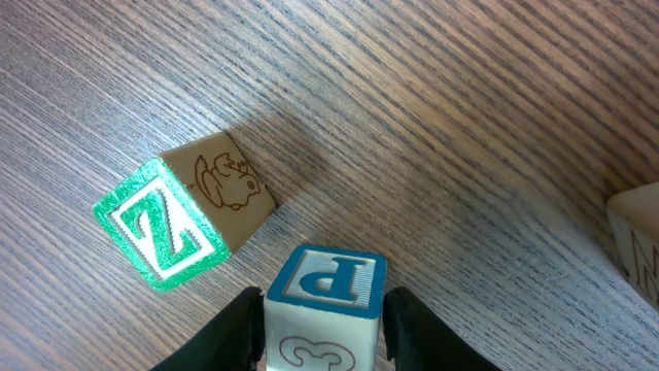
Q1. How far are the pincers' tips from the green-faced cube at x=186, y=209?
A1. roughly 0.046 meters

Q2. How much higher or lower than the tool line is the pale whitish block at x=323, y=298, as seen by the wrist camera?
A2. 0.009 meters up

